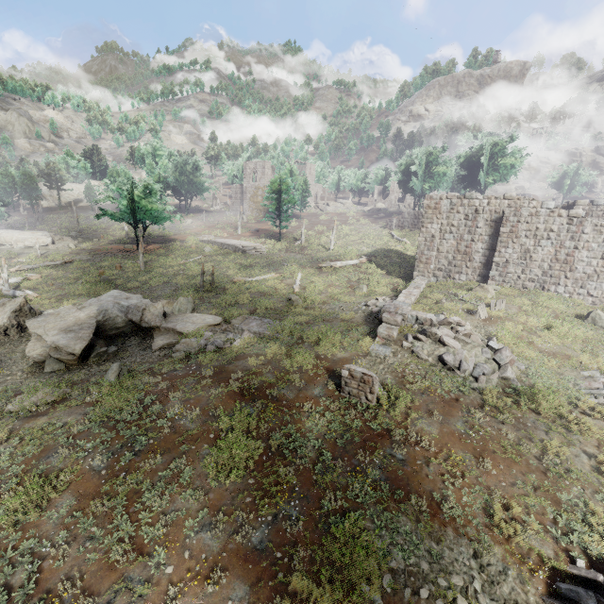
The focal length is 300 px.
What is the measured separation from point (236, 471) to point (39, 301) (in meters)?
24.8

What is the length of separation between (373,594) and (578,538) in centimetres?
534

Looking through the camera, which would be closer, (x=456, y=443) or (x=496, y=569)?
(x=496, y=569)

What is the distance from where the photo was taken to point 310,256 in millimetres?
34812

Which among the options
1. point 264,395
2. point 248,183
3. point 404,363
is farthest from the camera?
point 248,183

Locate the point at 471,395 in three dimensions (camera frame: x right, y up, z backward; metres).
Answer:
(6.35, -3.52, -11.32)

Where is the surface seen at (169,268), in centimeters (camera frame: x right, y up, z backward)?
(-1443, 365, -3288)

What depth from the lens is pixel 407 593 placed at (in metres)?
6.25

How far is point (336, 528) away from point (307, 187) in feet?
183

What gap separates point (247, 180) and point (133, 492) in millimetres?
65825

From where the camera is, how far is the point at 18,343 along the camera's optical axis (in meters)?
17.0

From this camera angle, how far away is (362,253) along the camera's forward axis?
31391 mm

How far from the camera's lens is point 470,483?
27.8 ft

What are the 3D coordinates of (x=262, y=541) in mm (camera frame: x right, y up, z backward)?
(-924, -5641, -7121)

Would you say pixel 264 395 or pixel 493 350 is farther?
pixel 493 350

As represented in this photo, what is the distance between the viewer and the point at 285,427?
9.97m

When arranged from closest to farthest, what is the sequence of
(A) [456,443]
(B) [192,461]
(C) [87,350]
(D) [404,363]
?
1. (B) [192,461]
2. (A) [456,443]
3. (D) [404,363]
4. (C) [87,350]

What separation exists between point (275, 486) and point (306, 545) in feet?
5.36

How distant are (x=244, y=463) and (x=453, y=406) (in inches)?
294

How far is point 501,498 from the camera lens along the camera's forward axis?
8062 millimetres

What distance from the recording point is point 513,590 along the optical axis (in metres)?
6.43

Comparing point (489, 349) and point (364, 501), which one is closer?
point (364, 501)

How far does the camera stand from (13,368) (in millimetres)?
14789
